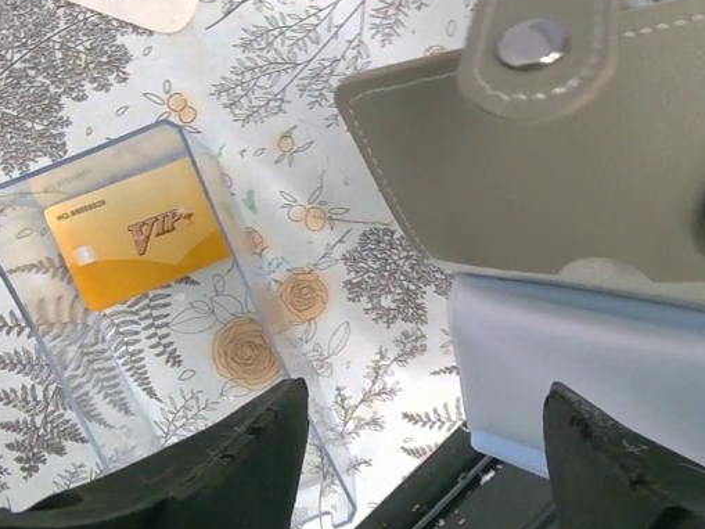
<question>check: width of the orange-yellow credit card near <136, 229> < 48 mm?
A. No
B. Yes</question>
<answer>A.</answer>
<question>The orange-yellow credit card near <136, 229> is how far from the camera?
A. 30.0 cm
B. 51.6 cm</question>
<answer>A.</answer>
